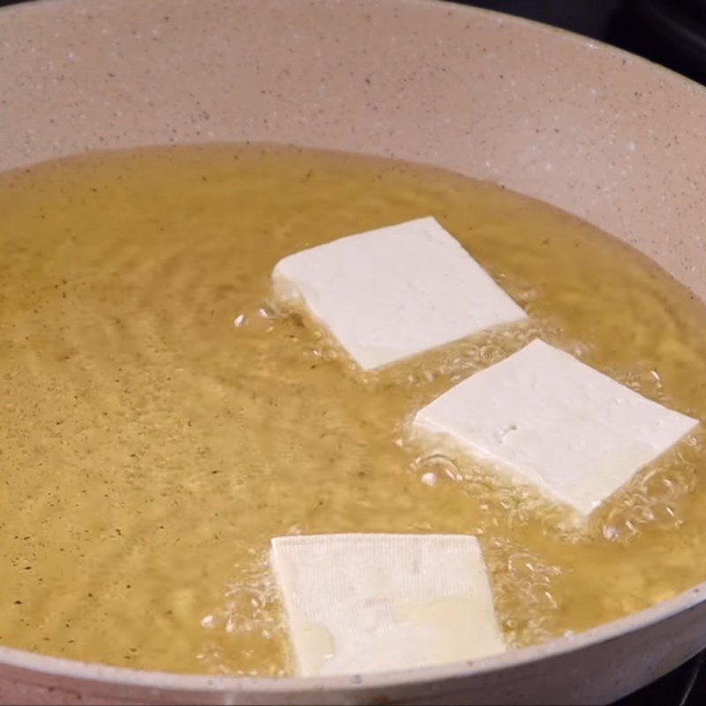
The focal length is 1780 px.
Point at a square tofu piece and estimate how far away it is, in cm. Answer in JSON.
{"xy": [554, 424], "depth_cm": 48.3}
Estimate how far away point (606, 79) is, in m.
0.578
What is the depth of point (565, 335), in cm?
53.1
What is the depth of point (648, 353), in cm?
52.8
